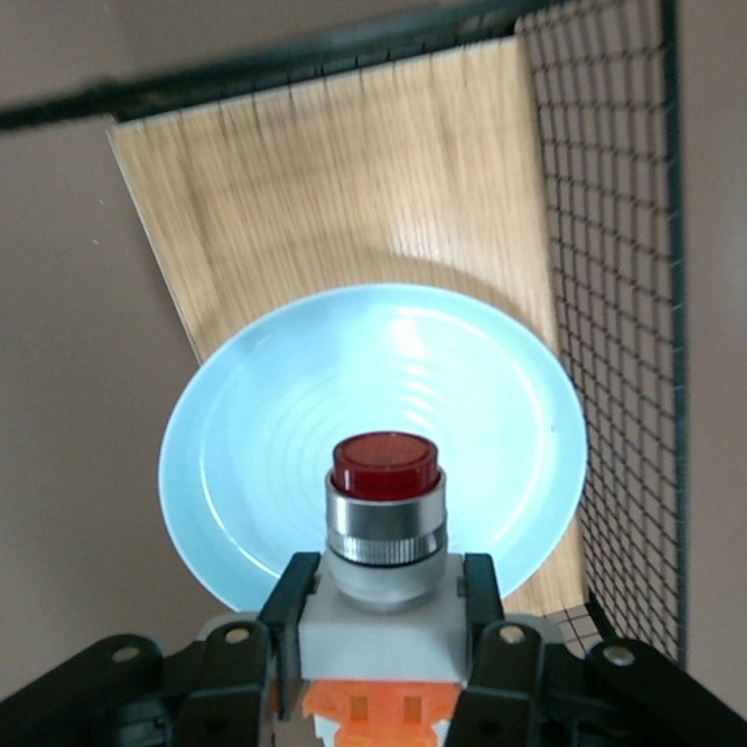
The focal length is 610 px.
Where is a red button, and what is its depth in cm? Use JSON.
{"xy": [386, 466], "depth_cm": 12.5}
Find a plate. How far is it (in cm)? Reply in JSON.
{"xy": [428, 361], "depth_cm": 26.4}
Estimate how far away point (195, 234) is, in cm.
23.0
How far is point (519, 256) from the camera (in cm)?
25.4
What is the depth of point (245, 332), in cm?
23.1
